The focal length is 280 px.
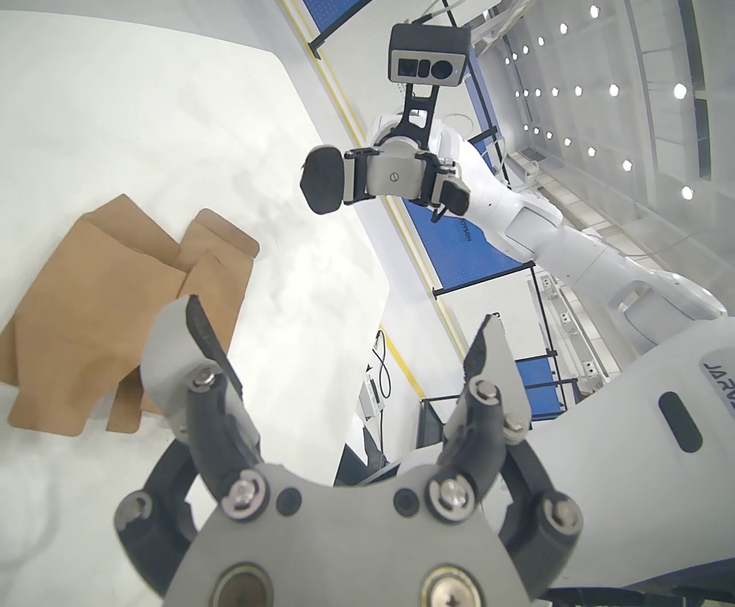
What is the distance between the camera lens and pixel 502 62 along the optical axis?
193.06 inches

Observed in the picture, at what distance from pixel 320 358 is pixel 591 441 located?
37.4 centimetres

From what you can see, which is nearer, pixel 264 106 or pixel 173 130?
pixel 173 130

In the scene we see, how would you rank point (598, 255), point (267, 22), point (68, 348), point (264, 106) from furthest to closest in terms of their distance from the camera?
point (267, 22) → point (264, 106) → point (598, 255) → point (68, 348)

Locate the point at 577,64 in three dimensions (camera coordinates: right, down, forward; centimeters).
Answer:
(368.4, -396.3, 400.8)

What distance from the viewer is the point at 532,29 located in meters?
4.43

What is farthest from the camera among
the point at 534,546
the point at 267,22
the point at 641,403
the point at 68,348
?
the point at 267,22

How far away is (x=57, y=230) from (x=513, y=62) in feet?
24.02

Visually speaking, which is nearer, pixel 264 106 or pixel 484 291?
pixel 264 106

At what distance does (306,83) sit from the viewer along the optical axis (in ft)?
7.06

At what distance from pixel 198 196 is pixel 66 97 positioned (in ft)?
0.44

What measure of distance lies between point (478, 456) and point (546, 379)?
168.72 inches

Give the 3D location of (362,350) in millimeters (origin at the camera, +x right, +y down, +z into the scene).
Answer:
(23, 84, 554)

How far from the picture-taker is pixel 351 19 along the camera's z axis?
219.8 cm

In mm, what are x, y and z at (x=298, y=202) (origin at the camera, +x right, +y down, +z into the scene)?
(-93, -186, 482)

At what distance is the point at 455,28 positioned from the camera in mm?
209

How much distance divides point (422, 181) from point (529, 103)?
7.21m

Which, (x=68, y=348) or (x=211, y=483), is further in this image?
(x=68, y=348)

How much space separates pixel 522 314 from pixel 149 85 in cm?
375.7

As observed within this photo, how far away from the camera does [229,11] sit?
1505mm

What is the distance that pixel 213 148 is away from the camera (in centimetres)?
34.4

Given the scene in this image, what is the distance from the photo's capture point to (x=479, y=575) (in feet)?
0.15

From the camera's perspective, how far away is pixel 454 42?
0.21 metres
